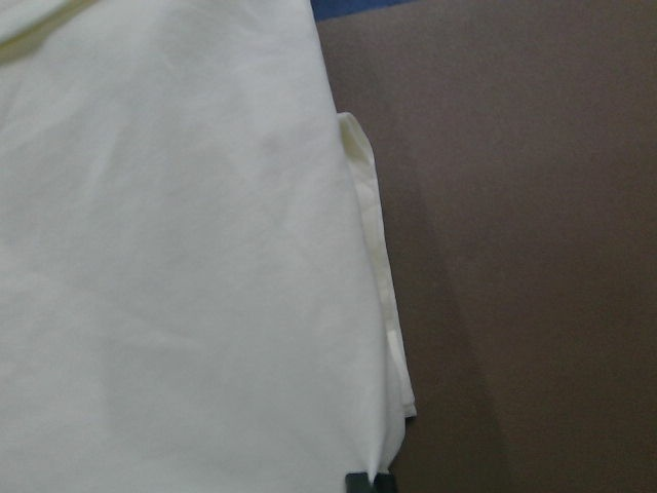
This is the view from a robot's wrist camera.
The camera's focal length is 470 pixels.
depth reading for the spot at pixel x=476, y=375: 17.7 centimetres.
camera depth of the spot at pixel x=15, y=212: 19.6 centimetres.
depth reading for the spot at pixel x=552, y=125: 18.1 centimetres.
viewer distance to the spot at pixel x=474, y=332: 17.8 centimetres.
depth at the spot at pixel x=46, y=139: 19.7 centimetres.
measured depth of the spot at pixel x=180, y=180: 19.1 centimetres.
depth at the spot at pixel x=238, y=479: 17.5 centimetres.
